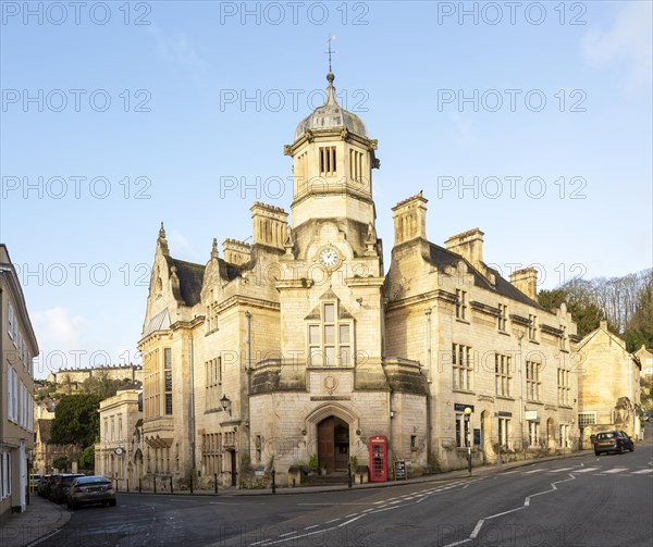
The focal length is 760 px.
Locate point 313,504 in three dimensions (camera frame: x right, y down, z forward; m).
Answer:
(-0.39, 7.13, 23.52)

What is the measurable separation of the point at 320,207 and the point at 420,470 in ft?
47.0

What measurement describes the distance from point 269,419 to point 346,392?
3.78 metres

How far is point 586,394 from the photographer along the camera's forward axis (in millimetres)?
65875

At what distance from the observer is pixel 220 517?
66.5 ft

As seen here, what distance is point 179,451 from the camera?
153 ft

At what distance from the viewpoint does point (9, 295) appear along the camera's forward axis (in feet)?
84.3

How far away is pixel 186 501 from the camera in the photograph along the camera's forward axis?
95.3ft

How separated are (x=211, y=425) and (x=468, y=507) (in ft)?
84.8

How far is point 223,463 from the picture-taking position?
40.7m

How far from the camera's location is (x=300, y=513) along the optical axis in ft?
66.3

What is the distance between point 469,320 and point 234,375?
43.5 feet

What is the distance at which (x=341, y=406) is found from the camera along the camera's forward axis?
35156mm

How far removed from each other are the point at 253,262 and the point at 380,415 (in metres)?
11.7

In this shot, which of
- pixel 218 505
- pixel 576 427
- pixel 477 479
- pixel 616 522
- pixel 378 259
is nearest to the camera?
pixel 616 522

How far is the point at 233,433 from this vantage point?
131 feet

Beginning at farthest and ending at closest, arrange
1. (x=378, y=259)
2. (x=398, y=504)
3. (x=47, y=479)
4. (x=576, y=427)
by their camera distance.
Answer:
(x=576, y=427) > (x=47, y=479) > (x=378, y=259) > (x=398, y=504)

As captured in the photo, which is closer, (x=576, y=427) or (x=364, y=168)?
(x=364, y=168)

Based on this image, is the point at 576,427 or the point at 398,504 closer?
the point at 398,504

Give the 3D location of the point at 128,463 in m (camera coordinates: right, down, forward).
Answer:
(-14.92, 14.38, 57.50)

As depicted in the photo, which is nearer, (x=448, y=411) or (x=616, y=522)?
(x=616, y=522)

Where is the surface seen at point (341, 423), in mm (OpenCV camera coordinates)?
(706, 7218, 36594)

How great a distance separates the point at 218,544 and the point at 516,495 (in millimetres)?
10523
